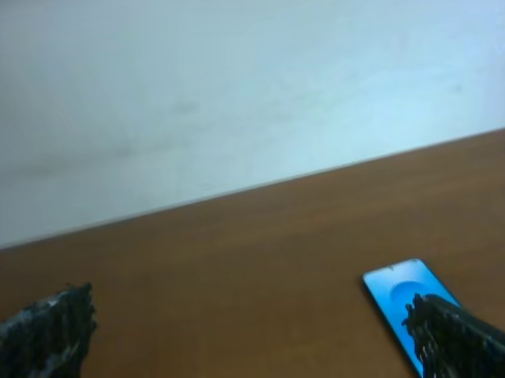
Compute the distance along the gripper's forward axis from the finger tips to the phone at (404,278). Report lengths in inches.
9 inches.
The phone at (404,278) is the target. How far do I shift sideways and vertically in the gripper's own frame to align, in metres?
You'd move 0.17 metres to the right and 0.19 metres down.
